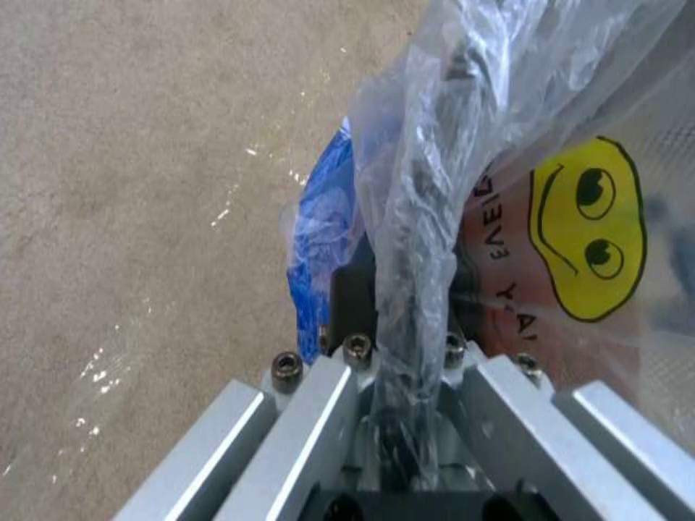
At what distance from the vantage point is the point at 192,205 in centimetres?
41.1

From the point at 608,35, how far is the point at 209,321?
1.201 ft

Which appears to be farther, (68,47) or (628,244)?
(68,47)

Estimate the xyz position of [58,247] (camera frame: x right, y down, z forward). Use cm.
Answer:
(-28.8, -0.8, 35.2)

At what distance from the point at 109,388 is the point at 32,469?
0.07m

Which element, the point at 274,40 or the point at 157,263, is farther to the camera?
the point at 274,40

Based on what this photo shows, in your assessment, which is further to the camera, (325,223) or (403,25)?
(403,25)

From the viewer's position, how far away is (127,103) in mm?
425

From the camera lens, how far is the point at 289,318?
1.332 ft

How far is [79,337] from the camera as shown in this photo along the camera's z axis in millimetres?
334

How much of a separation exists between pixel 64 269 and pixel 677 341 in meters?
0.47

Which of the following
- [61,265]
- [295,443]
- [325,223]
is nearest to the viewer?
[295,443]

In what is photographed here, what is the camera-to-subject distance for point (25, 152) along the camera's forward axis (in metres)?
0.37

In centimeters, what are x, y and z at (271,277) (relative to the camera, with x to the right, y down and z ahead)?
(-8.7, 1.7, 41.4)

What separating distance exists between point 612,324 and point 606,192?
0.06 metres

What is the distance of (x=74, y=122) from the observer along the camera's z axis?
1.304ft

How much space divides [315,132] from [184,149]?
0.17 m

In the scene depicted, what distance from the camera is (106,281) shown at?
1.172 ft

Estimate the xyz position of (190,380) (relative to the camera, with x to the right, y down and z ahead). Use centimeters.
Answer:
(-15.6, 9.1, 35.3)

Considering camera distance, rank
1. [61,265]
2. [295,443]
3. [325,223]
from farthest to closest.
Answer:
[61,265], [325,223], [295,443]

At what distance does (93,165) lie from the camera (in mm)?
389

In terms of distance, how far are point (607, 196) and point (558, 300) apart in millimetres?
53

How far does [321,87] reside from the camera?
53.4 centimetres
